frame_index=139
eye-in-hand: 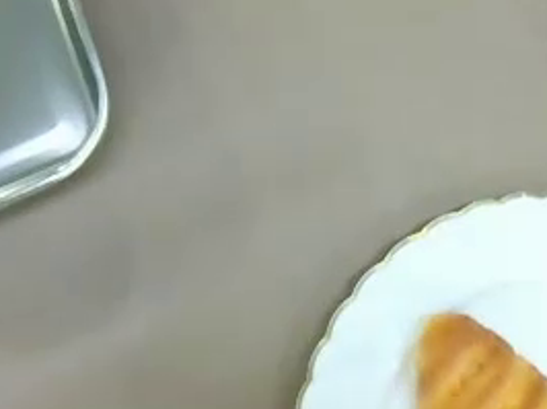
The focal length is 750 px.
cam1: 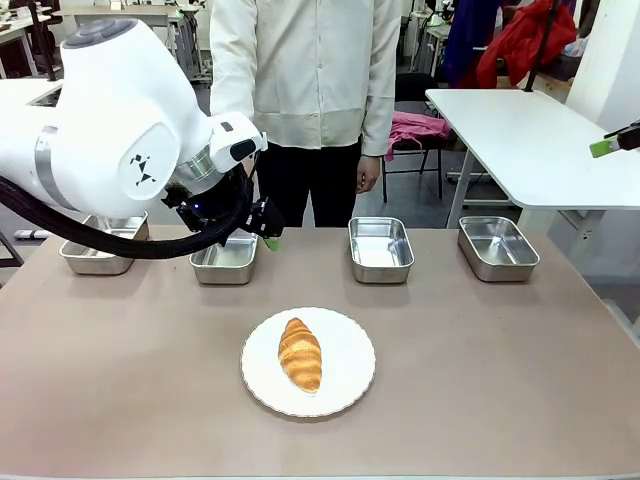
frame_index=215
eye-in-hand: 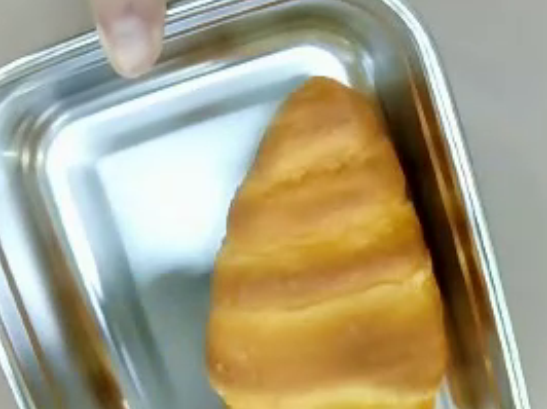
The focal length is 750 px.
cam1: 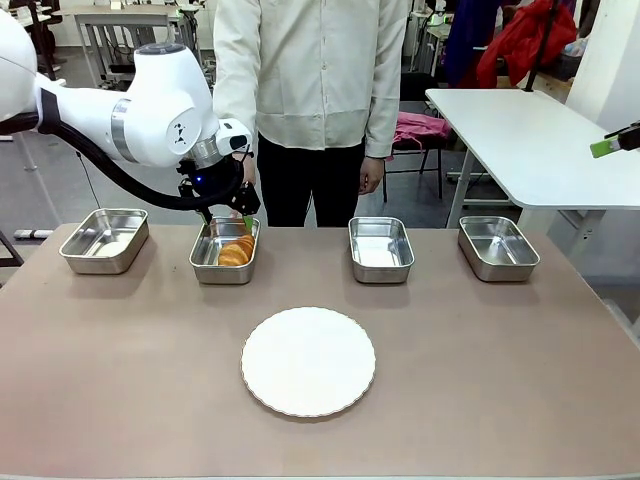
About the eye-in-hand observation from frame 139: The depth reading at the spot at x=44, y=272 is 31 centimeters.
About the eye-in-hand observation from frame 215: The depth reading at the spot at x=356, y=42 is 21 centimeters.
